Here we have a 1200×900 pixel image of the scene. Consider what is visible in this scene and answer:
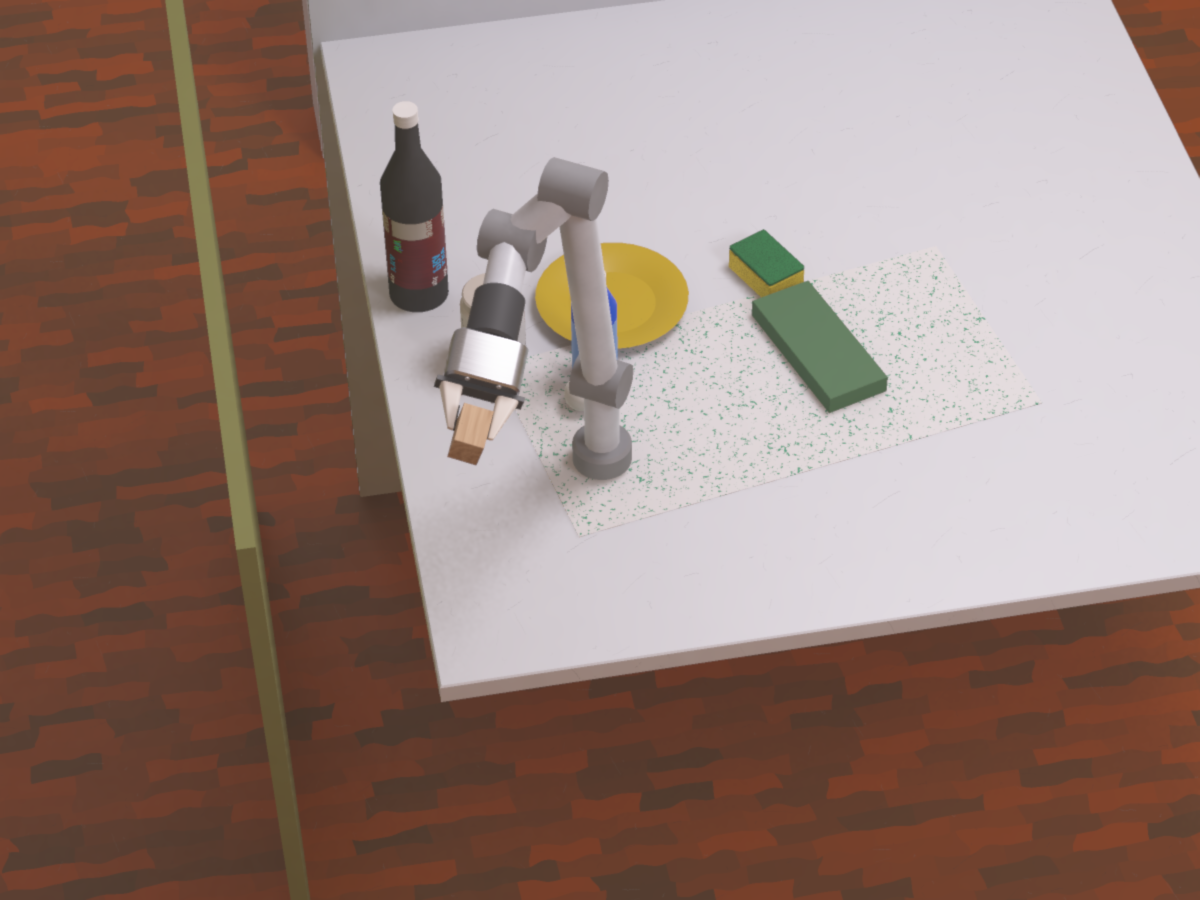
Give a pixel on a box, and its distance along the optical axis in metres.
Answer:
(819, 346), 3.487 metres

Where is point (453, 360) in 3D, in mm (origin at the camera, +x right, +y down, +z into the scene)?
(-151, -92, 2919)

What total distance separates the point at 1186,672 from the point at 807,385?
1182mm

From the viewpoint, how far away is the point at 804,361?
136.60 inches

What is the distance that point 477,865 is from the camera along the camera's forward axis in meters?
4.13

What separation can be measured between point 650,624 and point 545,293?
0.54 m

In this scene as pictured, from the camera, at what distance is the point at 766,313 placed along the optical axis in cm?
352.8

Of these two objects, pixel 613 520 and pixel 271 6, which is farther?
pixel 271 6

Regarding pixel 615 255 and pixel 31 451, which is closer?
pixel 615 255

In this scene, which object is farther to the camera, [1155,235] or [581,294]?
[1155,235]

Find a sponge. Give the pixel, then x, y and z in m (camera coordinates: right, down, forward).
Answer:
(765, 264), at (0.209, -0.234, 3.572)

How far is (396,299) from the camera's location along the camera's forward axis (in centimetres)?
357.2

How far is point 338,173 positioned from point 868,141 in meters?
0.81

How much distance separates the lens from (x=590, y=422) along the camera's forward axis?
332.5 cm

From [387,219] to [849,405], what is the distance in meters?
0.61

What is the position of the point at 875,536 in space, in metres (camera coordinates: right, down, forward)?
(0.322, 0.101, 3.311)

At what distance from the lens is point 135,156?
5215 millimetres

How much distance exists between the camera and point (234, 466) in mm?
3002

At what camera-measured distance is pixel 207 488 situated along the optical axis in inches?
183.00
